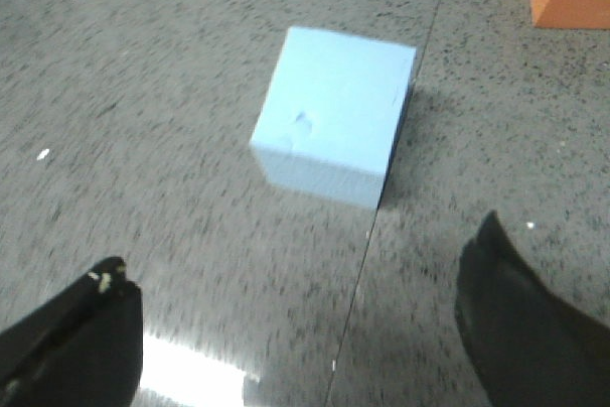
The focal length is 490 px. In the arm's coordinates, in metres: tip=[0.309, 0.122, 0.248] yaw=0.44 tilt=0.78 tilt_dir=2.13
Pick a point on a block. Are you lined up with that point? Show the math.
Block: pixel (322, 139)
Spot straight below the gripper: (331, 332)
Offset right in the image ≈ 0.003 m
Offset up in the image ≈ 0.073 m
Image right, in the arm's axes = (cos(yaw), sin(yaw)) = (cos(0.44), sin(0.44)) = (0.905, 0.426)
Image up, in the arm's axes = (-sin(yaw), cos(yaw)) = (-0.426, 0.905)
Move = offset right * image right + offset up * image up = 0.003 * (0.905, 0.426) + 0.073 * (-0.426, 0.905) = (-0.028, 0.067) m
New position = tip + move = (0.309, 0.122) + (-0.028, 0.067) = (0.281, 0.189) m
Length of the move = sqrt((-0.028)^2 + 0.067^2) = 0.073 m
Lined up (within 0.02 m)? 0.073 >= 0.02, so no
